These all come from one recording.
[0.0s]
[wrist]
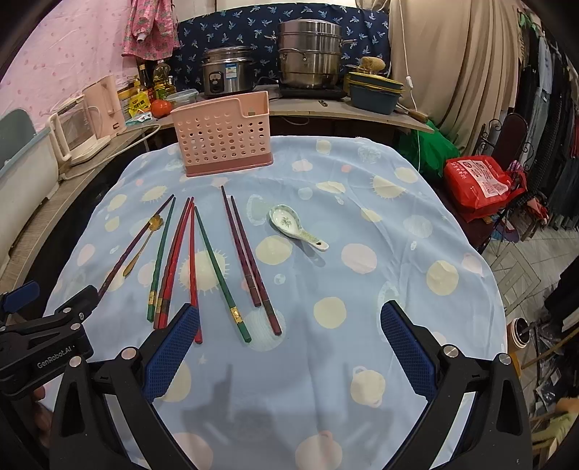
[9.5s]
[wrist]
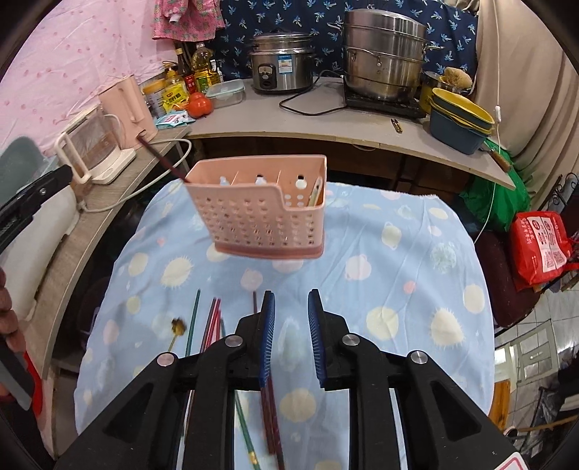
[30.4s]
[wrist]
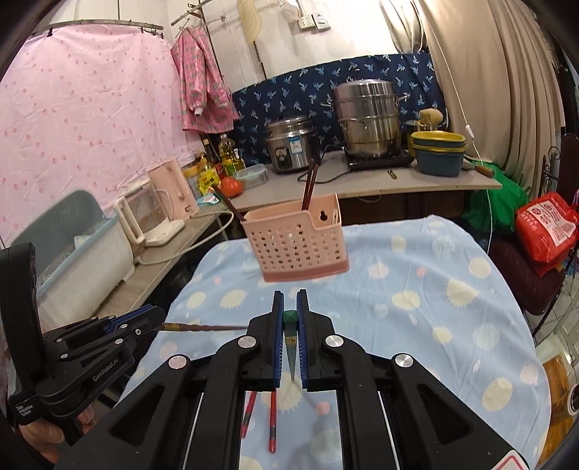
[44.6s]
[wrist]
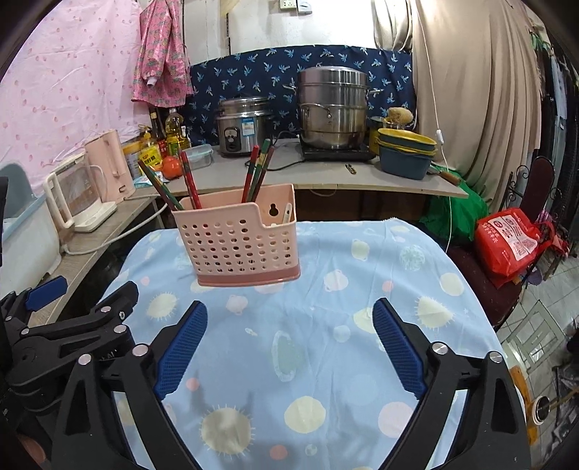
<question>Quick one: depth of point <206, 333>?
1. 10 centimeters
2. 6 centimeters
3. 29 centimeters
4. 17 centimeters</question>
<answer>3</answer>
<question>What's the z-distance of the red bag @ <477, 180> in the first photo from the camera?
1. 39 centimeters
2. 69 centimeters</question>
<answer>2</answer>
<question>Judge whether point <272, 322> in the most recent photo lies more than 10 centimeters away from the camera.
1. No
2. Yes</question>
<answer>2</answer>
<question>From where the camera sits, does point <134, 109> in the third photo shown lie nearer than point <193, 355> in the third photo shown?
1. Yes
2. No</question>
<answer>2</answer>
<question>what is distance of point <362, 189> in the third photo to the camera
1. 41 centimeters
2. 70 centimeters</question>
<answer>2</answer>
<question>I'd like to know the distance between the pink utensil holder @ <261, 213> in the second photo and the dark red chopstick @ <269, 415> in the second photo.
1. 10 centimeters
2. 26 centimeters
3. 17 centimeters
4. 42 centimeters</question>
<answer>2</answer>
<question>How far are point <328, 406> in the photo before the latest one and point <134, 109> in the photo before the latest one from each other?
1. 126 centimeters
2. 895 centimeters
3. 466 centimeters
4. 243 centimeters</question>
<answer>1</answer>
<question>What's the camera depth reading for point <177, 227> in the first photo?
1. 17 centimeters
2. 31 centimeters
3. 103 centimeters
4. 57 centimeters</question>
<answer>2</answer>
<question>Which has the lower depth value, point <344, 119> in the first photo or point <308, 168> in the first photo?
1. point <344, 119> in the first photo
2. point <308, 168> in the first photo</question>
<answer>2</answer>
